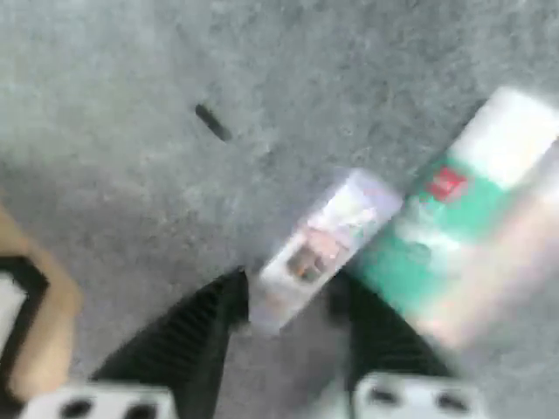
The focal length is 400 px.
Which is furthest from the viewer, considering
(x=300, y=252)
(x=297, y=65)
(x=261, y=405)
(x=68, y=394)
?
(x=261, y=405)

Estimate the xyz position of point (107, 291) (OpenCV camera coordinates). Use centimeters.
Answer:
(-5.7, 2.9, 13.5)

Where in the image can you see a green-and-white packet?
(437, 230)

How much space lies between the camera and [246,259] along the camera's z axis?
0.12 m

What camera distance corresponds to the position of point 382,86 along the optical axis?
0.318 feet

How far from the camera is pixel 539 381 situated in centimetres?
14.5

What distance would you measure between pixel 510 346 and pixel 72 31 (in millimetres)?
163

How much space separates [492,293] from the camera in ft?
0.41

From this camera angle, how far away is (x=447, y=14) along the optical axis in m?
0.09

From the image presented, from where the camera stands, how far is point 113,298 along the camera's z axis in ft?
0.45

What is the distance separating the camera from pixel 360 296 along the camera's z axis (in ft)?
0.36

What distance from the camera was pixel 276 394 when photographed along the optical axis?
0.15 m

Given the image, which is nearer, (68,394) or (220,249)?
(68,394)

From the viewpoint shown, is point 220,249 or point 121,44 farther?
point 220,249

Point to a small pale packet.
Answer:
(319,240)

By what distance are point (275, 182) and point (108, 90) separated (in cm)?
4.9

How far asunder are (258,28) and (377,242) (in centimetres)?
6.9

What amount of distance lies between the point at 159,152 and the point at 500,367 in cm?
13.8

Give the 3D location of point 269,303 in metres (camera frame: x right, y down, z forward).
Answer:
(-0.002, 0.033, 0.133)
